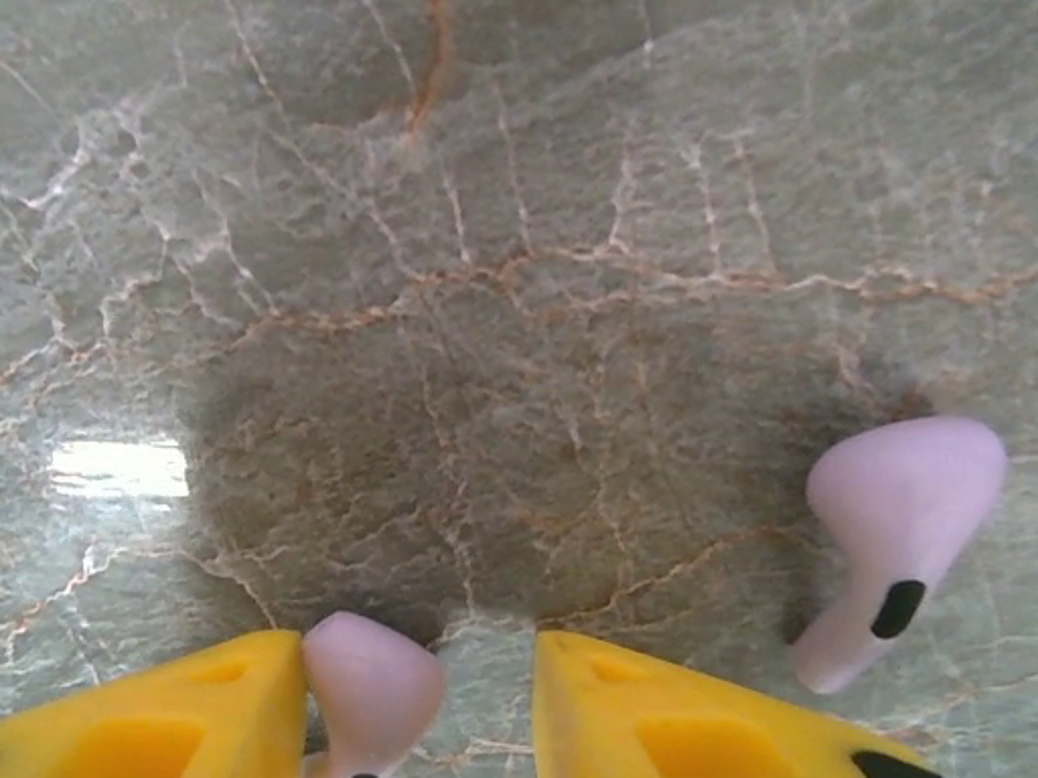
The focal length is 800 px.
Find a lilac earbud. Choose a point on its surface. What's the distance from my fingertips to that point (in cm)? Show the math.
Where the fingertips would meet: pixel (418, 664), depth: about 9.3 cm
Lilac earbud: pixel (363, 687), depth: about 8.2 cm
Forward = object depth - fingertip depth = 8.2 - 9.3 = -1.1 cm
Right of the fingertips: about -0.6 cm
Down from the fingertips: about -0.2 cm
Distance = sqrt(forward^2 + right^2 + down^2) = sqrt((-1.1)^2 + (-0.6)^2 + (-0.2)^2) = 1.3 cm
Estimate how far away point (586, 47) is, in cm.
6.7
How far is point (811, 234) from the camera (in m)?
0.07
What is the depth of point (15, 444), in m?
0.09
